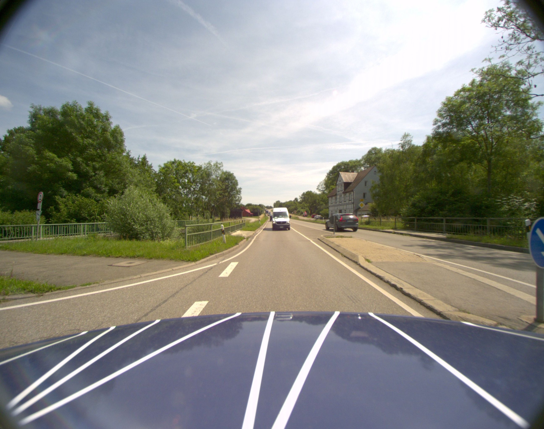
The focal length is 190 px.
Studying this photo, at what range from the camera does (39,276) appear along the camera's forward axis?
5.13 meters

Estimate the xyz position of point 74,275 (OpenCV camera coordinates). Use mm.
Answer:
(-5470, 1632, 5272)

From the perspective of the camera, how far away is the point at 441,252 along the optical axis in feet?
26.2

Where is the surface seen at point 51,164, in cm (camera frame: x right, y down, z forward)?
(-2019, -473, 1741)

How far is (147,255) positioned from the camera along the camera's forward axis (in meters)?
7.20

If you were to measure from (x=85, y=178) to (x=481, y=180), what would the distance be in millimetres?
41331

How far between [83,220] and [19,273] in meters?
16.1

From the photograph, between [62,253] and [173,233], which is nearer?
[62,253]

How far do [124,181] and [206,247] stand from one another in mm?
20678

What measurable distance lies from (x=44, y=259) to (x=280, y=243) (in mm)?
10058

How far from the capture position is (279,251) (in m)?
8.86

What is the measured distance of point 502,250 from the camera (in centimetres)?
763

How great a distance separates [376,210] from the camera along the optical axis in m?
38.6

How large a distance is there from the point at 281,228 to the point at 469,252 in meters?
15.5

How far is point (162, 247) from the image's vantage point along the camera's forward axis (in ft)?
27.7

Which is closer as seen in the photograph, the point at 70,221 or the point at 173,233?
the point at 173,233

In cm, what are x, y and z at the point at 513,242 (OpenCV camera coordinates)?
(1018, 111, 810)

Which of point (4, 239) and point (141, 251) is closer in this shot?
point (141, 251)

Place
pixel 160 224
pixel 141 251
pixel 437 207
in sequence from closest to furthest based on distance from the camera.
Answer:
pixel 141 251
pixel 160 224
pixel 437 207

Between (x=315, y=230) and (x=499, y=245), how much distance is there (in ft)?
43.2

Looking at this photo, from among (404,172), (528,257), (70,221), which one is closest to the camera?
(528,257)

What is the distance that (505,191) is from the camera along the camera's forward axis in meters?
20.1

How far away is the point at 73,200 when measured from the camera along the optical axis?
58.8 ft
